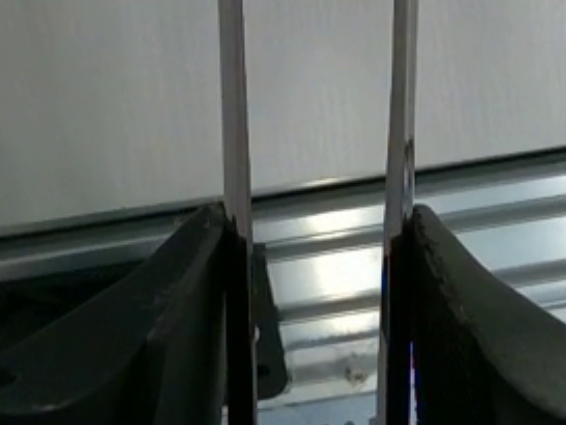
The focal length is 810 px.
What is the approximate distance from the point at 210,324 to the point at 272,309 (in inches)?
9.32

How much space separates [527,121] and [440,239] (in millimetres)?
218

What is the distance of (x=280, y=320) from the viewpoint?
0.36 metres

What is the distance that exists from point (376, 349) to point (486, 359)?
0.29 m

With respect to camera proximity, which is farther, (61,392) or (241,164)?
(241,164)

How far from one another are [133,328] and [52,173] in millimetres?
253

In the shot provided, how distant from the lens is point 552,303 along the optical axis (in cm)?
35.7

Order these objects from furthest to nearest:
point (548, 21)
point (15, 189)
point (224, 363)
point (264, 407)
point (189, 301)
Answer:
point (264, 407) > point (15, 189) > point (548, 21) > point (224, 363) > point (189, 301)

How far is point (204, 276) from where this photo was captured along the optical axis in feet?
0.37

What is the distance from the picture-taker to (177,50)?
12.30 inches

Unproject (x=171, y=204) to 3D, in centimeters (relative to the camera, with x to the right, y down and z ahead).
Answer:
(-4.6, -0.4, 33.7)

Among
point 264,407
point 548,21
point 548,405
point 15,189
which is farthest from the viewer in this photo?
point 264,407

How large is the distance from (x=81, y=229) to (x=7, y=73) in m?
0.07

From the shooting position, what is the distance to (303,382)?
0.37 metres

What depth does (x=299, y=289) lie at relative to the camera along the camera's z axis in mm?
353

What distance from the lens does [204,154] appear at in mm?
329

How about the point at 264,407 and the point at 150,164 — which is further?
the point at 264,407

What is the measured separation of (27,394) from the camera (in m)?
0.07

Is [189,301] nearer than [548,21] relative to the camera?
Yes

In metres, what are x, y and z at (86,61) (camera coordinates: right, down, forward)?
(-0.077, -0.059, 0.314)

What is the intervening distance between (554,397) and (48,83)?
0.923 feet

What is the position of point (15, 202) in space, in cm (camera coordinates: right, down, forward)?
(-10.9, -0.5, 33.6)

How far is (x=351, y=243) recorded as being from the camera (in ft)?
1.13
